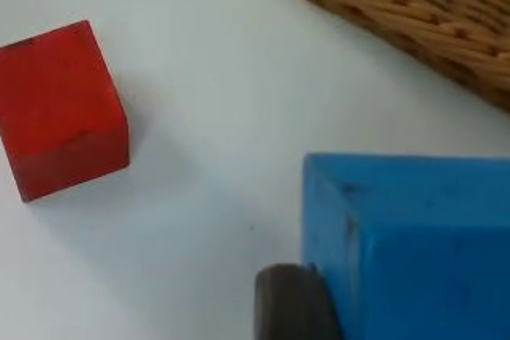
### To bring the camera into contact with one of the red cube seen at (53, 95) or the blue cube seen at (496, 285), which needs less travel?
the blue cube

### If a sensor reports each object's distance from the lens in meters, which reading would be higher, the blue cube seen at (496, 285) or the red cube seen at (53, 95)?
the red cube

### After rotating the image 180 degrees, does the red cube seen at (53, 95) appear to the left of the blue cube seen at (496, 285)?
no

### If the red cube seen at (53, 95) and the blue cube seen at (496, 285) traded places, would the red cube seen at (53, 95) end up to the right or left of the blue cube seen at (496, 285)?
right

